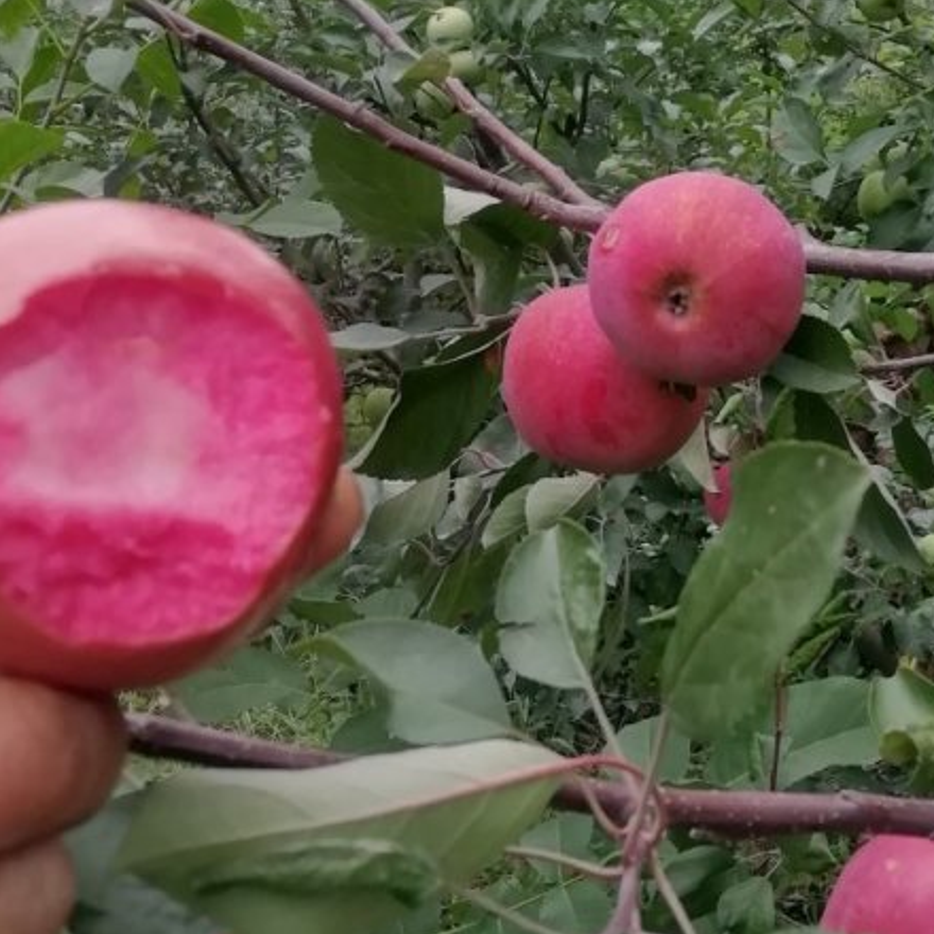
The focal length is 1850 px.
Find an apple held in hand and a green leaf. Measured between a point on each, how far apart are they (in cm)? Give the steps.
Apple held in hand: at (92, 444), depth ≈ 29.0 cm
Green leaf: at (332, 837), depth ≈ 28.3 cm
Gap in the image plane ≈ 7.1 cm
Depth gap = 29.0 - 28.3 = 0.7 cm
Straight-line distance = sqrt(gap in the image plane^2 + depth gap^2) = sqrt(7.1^2 + 0.7^2) = 7.1 cm
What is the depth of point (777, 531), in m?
0.326
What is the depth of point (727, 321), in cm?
47.2
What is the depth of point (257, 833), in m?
0.277
